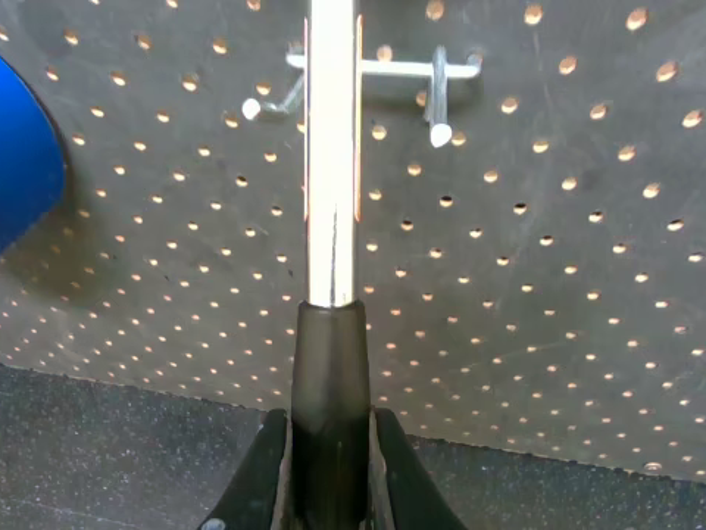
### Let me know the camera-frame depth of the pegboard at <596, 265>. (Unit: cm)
18.7 centimeters

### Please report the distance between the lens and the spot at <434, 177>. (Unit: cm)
17.1 centimeters

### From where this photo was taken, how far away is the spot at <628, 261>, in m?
0.184 meters

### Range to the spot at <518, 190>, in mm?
170 millimeters

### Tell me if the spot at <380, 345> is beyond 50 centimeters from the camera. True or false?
false

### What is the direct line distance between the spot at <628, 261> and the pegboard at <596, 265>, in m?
0.011 meters

